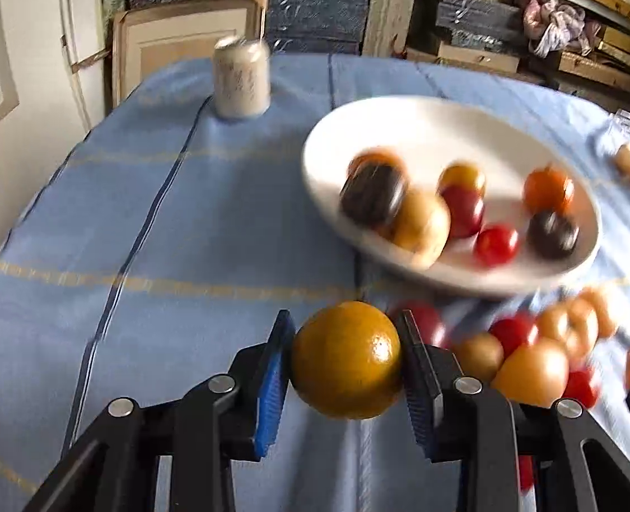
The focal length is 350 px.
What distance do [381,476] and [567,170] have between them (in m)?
0.31

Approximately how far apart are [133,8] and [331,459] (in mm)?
1670

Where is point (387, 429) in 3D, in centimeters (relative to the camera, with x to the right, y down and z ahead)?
(3.4, 8.7, 15.3)

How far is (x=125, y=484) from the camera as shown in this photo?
5.1cm

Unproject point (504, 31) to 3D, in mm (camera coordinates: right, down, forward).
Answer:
(725, -869, 978)

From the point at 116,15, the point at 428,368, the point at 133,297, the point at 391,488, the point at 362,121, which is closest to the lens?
the point at 428,368

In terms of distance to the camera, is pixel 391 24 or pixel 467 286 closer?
pixel 467 286

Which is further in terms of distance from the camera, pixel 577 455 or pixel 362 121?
pixel 362 121

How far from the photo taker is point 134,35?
102.2cm

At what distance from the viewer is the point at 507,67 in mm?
1073

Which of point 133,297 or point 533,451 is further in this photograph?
point 133,297

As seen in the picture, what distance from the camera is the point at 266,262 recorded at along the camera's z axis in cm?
22.8

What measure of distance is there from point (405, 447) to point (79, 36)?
1.53m

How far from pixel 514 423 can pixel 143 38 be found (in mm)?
1502

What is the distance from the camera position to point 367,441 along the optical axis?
150mm

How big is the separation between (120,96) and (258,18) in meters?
0.67

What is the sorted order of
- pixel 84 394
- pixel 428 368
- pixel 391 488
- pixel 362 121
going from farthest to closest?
pixel 362 121
pixel 84 394
pixel 391 488
pixel 428 368

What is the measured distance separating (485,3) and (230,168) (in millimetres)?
1284

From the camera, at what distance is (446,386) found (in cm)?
7.9

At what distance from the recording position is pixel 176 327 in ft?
0.63

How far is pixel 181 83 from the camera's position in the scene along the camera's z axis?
46.1 cm

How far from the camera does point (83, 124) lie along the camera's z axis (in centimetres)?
109.8

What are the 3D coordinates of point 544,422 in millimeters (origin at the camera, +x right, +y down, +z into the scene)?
(56, 43, 65)
